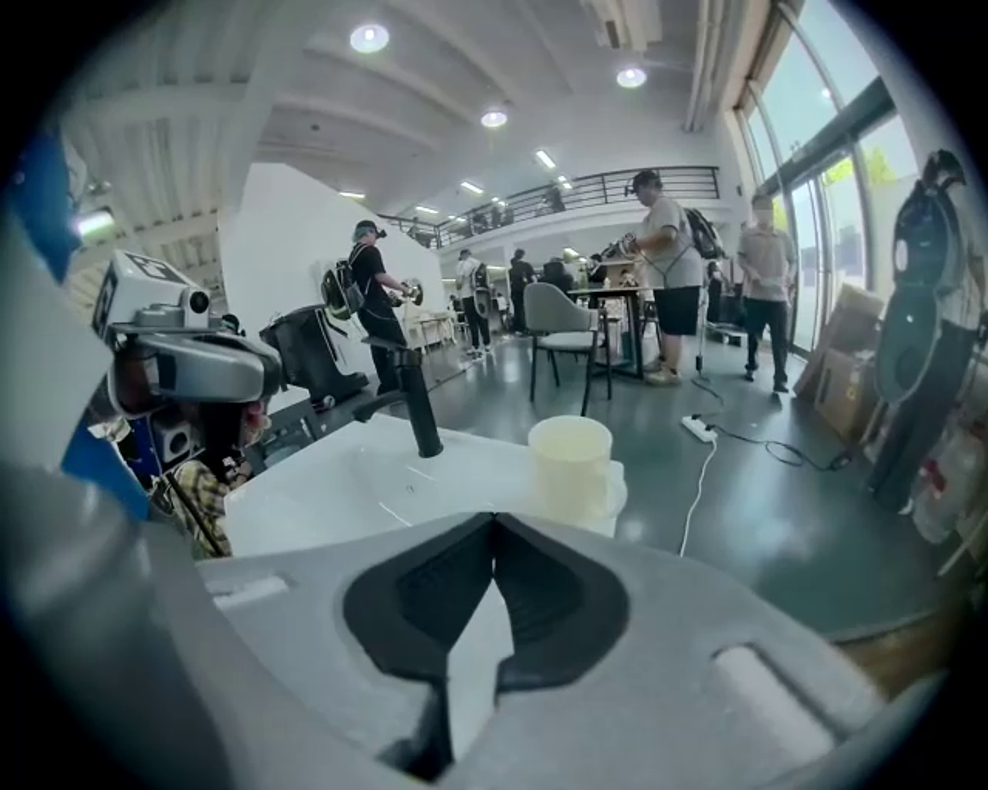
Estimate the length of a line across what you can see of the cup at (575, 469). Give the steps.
True size ≈ 7.2 cm
Endpoints: (534, 469), (610, 469)
Size in pixels = 610 - 534 = 76 px
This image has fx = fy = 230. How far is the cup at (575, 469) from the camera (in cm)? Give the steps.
Depth = focal length × true size / size in pixels = 230 × 7.2 / 76 = 21.8 cm
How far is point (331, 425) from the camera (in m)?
1.744
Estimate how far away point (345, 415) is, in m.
1.912
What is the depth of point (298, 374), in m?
1.978
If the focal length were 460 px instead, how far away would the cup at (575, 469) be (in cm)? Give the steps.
Depth = focal length × true size / size in pixels = 460 × 7.2 / 76 = 43.6 cm
